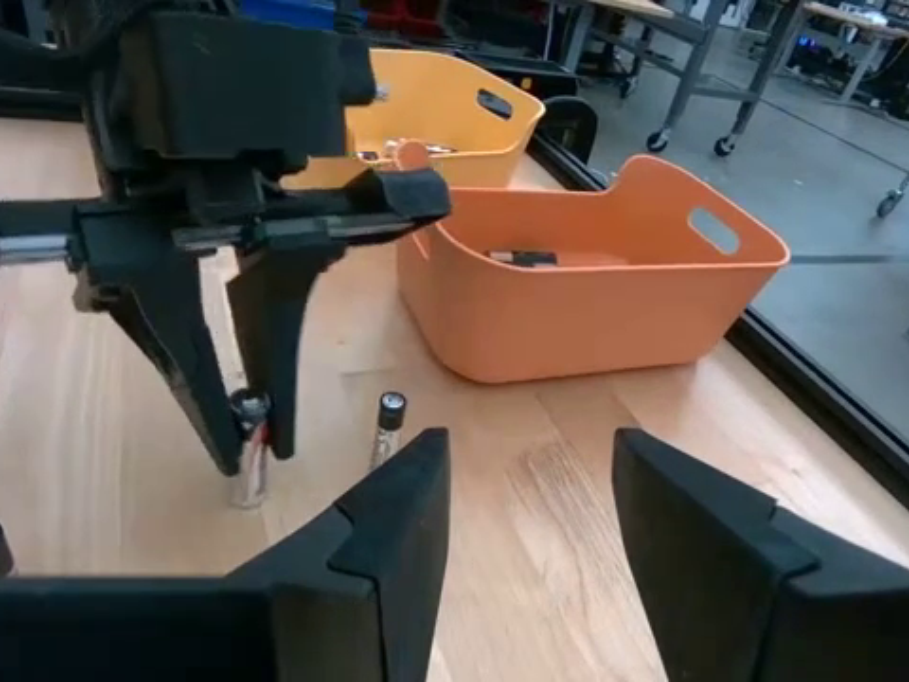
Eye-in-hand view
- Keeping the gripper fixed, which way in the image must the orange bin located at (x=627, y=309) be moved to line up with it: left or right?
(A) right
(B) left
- (B)
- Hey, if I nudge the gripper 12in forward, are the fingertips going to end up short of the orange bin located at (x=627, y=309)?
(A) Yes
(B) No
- (B)
